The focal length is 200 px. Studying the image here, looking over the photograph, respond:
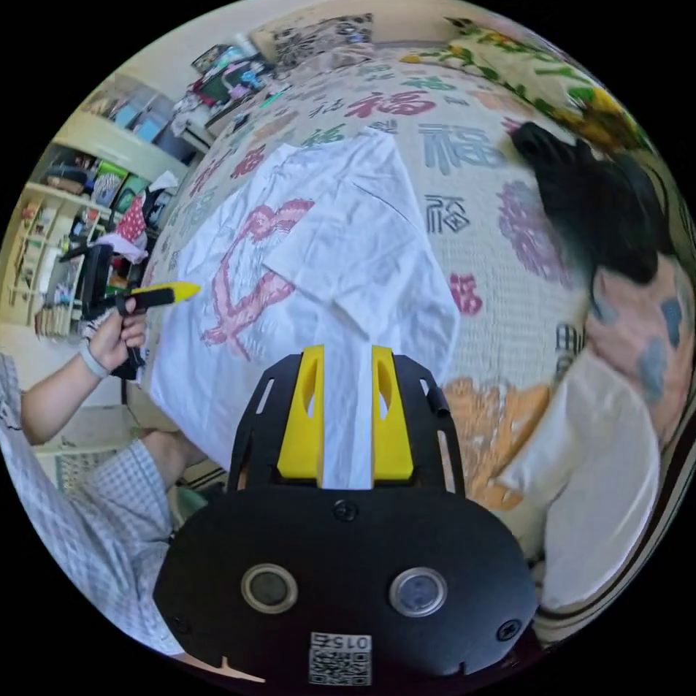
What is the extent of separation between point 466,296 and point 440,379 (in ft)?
0.352

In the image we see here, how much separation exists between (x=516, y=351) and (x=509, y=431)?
0.099 m

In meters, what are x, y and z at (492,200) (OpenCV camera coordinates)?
(0.216, -0.221, 0.215)

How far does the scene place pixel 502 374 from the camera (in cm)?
20.7

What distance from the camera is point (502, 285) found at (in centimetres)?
21.1

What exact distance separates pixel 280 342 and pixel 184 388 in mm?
325

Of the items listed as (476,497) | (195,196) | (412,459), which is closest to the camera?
(412,459)

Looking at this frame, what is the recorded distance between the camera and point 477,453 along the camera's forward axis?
0.685 feet

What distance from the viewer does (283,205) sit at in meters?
0.330

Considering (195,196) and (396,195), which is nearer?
(396,195)

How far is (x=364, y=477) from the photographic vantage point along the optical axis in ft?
0.804

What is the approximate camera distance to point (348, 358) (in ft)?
0.874

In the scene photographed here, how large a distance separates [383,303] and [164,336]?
61.6cm

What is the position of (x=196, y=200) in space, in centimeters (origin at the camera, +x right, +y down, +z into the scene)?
(-55.9, -55.1, 51.7)

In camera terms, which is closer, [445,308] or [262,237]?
[445,308]

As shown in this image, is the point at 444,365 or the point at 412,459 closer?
the point at 412,459

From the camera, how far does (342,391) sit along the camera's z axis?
26.6 centimetres

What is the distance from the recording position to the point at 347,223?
0.282m

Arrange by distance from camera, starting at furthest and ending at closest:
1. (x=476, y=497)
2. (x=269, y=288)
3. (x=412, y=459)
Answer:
(x=269, y=288) > (x=476, y=497) > (x=412, y=459)

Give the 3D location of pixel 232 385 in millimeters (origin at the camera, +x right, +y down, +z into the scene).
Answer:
(-209, 66, 334)

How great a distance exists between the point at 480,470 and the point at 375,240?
0.340m

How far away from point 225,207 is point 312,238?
13.93 inches

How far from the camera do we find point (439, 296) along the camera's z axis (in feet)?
0.774
